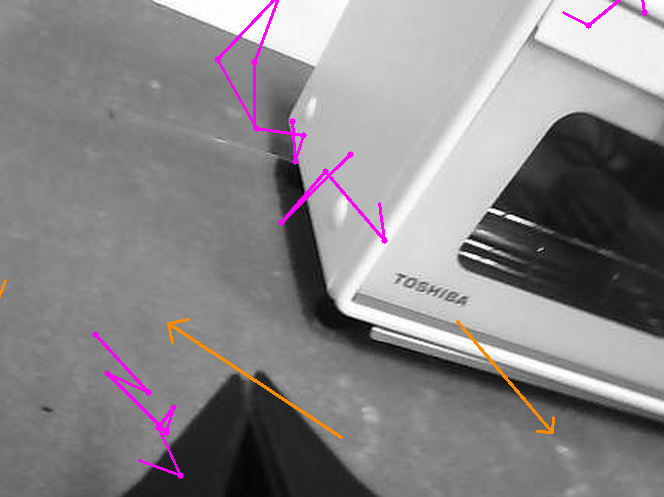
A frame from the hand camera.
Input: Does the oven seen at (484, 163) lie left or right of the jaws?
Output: Right
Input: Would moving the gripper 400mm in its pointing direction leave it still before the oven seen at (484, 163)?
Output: No
